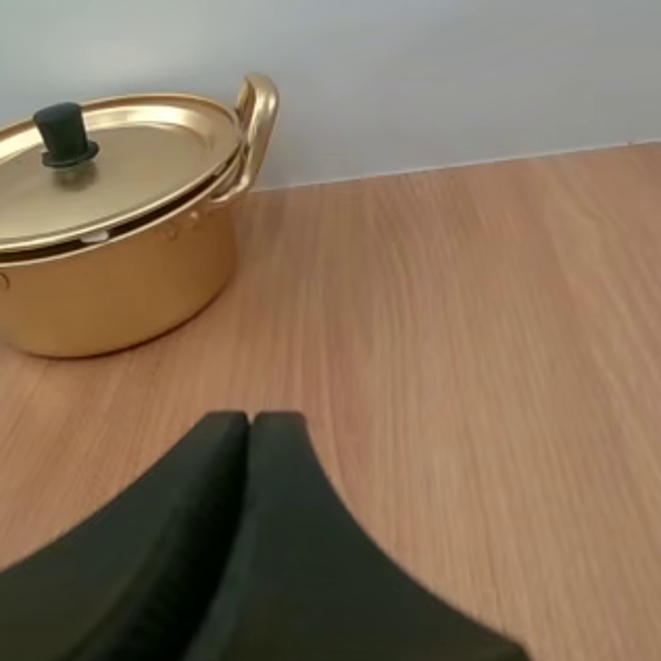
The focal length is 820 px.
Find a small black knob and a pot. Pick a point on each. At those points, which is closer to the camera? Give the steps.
Small black knob: pixel (61, 126), depth ≈ 38.5 cm
Pot: pixel (84, 222), depth ≈ 34.5 cm
Compare the depths: 34.5 < 38.5
Closer to the camera: pot
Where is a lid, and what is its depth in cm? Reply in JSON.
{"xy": [84, 169], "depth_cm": 39.2}
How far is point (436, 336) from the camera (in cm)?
35.7
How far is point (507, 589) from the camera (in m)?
0.247
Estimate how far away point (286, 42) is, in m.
0.461
